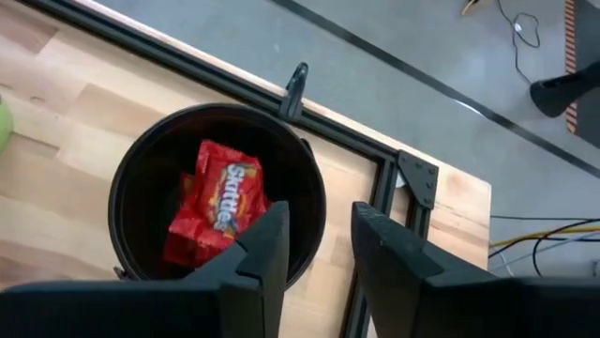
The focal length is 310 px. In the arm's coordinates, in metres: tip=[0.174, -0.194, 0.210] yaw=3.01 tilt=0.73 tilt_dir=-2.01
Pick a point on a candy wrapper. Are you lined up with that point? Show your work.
Candy wrapper: at (226, 203)
Going straight down, the gripper lands at: (253, 253)
Error right in the image ~ -0.032 m
Error up in the image ~ 0.036 m
Image right, in the arm's axes = (cos(yaw), sin(yaw)) = (cos(3.01), sin(3.01)) = (-0.991, 0.131)
Image up, in the arm's axes = (-sin(yaw), cos(yaw)) = (-0.131, -0.991)
Move = error right * image right + error up * image up = -0.032 * (-0.991, 0.131) + 0.036 * (-0.131, -0.991) = (0.027, -0.040) m
Target = tip + move = (0.174, -0.194) + (0.027, -0.040) = (0.201, -0.234) m
Length of the move = sqrt(0.027**2 + (-0.040)**2) = 0.048 m
Lined up (within 0.02 m)? 0.048 >= 0.02, so no
